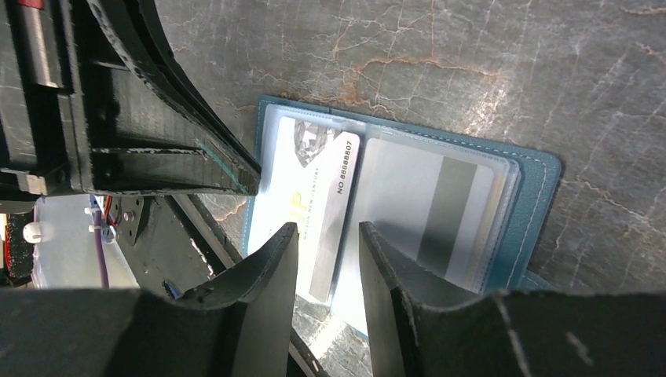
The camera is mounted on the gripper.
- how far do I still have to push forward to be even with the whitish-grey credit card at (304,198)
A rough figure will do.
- around 1 inch
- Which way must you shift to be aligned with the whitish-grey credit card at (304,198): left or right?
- left
